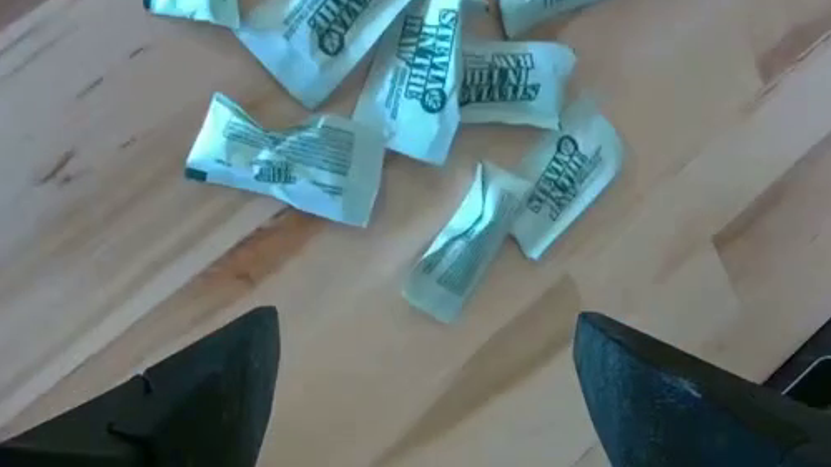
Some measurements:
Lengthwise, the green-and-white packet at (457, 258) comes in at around 6.0 centimetres.
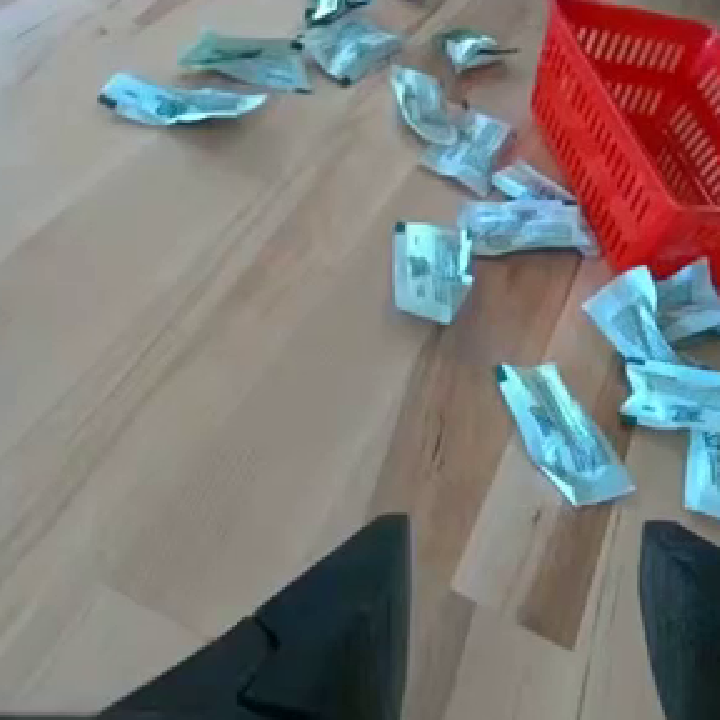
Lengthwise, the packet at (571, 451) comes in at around 6.3 centimetres.
